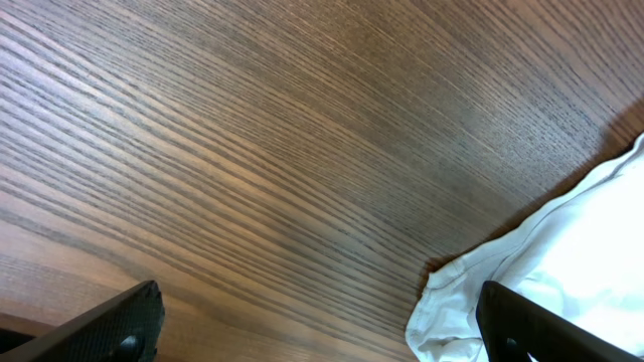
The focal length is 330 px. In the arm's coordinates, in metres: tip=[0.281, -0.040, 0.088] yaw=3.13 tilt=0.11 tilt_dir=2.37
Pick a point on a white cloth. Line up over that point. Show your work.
White cloth: at (567, 260)
Where the gripper would land: (307, 150)
Offset right in the picture ~ 0.184 m
Offset up in the picture ~ -0.087 m
Picture right, in the arm's axes = (cos(yaw), sin(yaw)) = (cos(3.13), sin(3.13)) = (-1.000, 0.012)
Picture up, in the arm's axes = (-sin(yaw), cos(yaw)) = (-0.012, -1.000)
Move = offset right * picture right + offset up * picture up = 0.184 * (-1.000, 0.012) + (-0.087) * (-0.012, -1.000) = (-0.183, 0.089) m
New position = tip + move = (0.281, -0.040) + (-0.183, 0.089) = (0.098, 0.049) m
Length of the move = sqrt((-0.183)**2 + 0.089**2) = 0.203 m
Lined up before the move (within 0.02 m)? 0.203 >= 0.02, so no
